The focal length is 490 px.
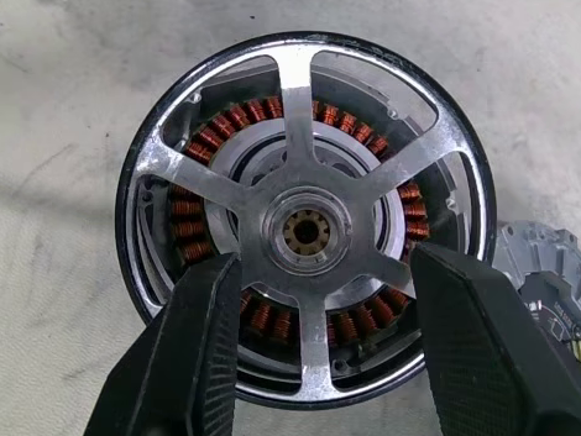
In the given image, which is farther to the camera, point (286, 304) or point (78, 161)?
point (78, 161)

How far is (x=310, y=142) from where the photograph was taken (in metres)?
0.107

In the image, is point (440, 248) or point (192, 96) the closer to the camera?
point (440, 248)

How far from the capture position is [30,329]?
12.7 centimetres

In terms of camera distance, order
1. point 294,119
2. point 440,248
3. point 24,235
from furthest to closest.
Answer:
point 24,235, point 294,119, point 440,248

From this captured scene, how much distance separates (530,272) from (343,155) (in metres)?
0.081

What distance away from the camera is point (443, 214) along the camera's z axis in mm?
124

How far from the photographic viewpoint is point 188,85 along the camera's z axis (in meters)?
0.109

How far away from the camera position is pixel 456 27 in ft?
0.739

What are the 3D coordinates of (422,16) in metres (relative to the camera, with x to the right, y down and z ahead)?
(0.059, -0.090, 0.221)

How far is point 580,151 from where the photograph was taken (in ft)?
0.716

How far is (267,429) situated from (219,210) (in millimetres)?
63

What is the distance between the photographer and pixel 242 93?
0.123m

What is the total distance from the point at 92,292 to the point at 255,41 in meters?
0.081

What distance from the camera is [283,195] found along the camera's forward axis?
0.347 ft

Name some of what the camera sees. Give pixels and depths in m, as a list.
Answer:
- rotor (304, 222): 0.107 m

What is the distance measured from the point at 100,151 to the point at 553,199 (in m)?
0.175

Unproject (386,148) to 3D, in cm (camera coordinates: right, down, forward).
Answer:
(2.5, -1.8, 12.9)
